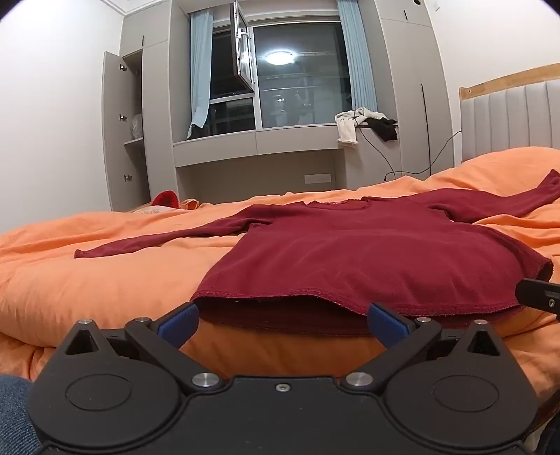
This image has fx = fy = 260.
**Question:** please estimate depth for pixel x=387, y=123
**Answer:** Along the camera's viewing axis, pixel x=387, y=123 is 184 centimetres out.

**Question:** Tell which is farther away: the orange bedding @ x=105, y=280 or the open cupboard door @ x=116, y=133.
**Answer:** Between the orange bedding @ x=105, y=280 and the open cupboard door @ x=116, y=133, the greater distance from the camera belongs to the open cupboard door.

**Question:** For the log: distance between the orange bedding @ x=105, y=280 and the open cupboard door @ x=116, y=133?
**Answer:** A straight line from the orange bedding @ x=105, y=280 to the open cupboard door @ x=116, y=133 would be 227 centimetres long.

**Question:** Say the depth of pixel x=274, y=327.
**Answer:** Pixel x=274, y=327 sits 20 centimetres from the camera.

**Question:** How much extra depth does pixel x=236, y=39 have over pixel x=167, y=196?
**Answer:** Seen from the camera, pixel x=236, y=39 lies further off than pixel x=167, y=196 by about 34 centimetres.

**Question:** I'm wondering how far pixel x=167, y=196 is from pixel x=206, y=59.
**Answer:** Straight-line distance, pixel x=206, y=59 to pixel x=167, y=196: 169 centimetres.

